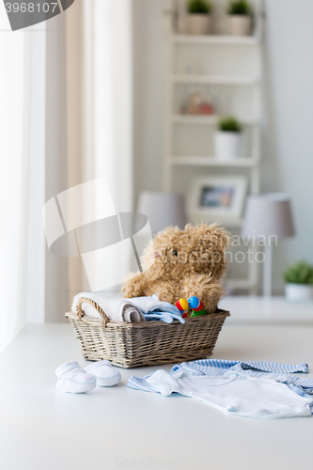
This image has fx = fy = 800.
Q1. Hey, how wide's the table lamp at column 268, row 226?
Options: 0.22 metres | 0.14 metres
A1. 0.22 metres

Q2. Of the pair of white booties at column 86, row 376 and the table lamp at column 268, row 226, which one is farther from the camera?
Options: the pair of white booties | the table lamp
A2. the table lamp

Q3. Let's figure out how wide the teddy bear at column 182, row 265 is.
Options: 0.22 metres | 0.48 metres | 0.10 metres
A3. 0.22 metres

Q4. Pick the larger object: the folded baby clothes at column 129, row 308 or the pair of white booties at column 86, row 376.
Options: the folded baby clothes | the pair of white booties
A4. the folded baby clothes

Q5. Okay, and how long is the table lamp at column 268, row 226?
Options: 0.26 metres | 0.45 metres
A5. 0.45 metres

